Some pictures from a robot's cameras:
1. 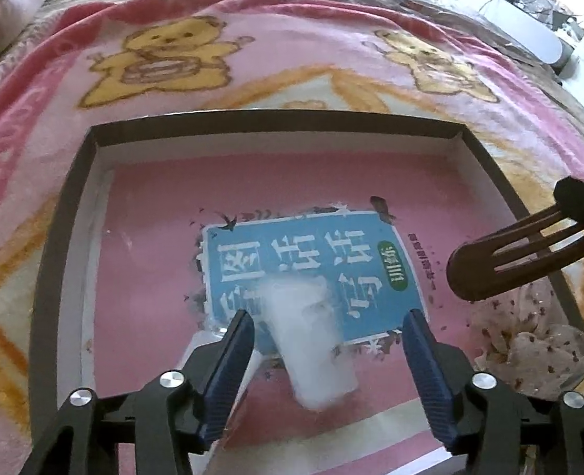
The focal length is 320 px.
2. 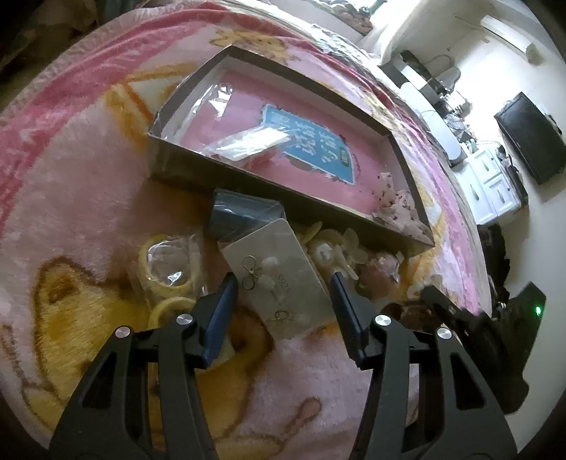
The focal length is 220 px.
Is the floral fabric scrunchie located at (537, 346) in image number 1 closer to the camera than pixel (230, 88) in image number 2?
yes
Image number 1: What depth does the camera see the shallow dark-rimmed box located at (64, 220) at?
14.7 cm
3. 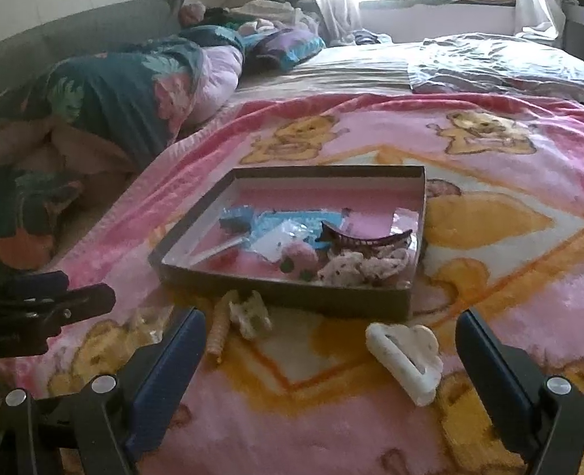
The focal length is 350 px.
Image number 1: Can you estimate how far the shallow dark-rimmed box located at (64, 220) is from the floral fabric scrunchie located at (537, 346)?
26.6 cm
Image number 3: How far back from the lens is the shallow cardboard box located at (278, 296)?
33.0 cm
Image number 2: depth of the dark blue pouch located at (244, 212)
12.2 cm
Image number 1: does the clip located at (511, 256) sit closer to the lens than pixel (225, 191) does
yes
